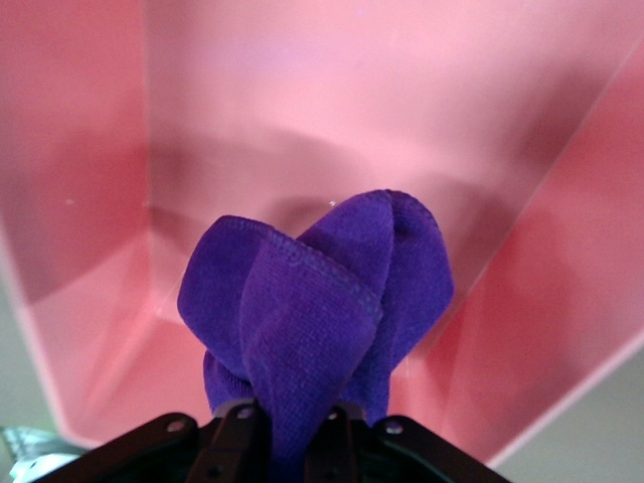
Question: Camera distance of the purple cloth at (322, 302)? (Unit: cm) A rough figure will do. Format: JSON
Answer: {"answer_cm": 11}

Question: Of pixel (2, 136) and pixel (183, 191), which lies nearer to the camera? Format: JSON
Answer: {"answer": "pixel (2, 136)"}

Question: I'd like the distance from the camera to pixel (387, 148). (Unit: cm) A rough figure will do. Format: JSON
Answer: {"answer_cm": 21}

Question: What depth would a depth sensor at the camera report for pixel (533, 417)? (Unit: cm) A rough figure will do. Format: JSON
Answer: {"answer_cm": 17}

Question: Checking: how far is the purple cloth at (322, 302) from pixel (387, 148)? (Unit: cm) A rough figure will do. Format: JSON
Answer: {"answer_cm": 12}

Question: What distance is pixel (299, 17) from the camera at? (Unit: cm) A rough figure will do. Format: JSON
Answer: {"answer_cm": 18}

